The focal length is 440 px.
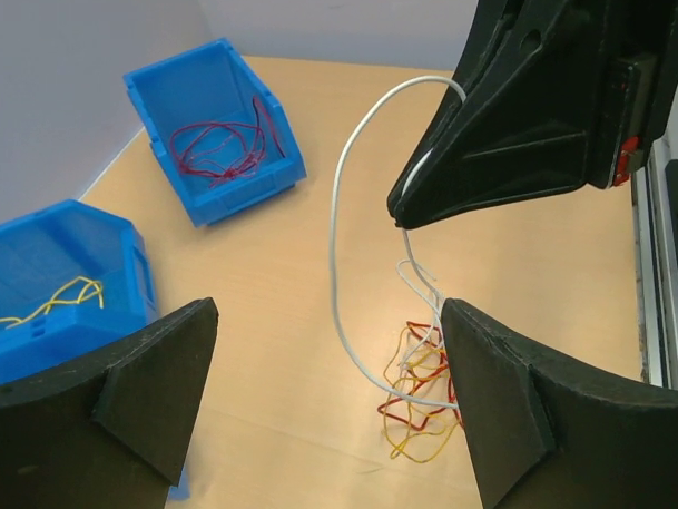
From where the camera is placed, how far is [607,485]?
0.061 metres

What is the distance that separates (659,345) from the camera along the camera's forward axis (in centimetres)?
39.6

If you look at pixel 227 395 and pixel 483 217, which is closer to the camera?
pixel 227 395

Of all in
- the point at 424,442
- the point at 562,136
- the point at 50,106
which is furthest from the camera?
the point at 50,106

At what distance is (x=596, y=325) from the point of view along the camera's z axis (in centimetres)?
41.7

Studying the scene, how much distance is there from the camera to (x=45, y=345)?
36.1 centimetres

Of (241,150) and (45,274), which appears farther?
(241,150)

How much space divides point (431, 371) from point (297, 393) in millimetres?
129

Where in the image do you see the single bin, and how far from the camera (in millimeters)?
[247,192], 529 millimeters

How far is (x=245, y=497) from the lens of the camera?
0.365 metres

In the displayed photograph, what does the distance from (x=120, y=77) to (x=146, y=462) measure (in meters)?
0.699

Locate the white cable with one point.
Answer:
(332, 243)

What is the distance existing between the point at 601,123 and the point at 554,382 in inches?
5.02

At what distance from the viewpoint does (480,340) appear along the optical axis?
0.362 feet

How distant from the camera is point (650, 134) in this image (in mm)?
161

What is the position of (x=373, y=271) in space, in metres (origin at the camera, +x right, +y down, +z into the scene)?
(0.039, 0.019, 0.486)

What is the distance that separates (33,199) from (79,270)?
5.59 inches

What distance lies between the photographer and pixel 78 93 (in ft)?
1.956

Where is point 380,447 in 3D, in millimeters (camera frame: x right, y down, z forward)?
(36, 168, 377)
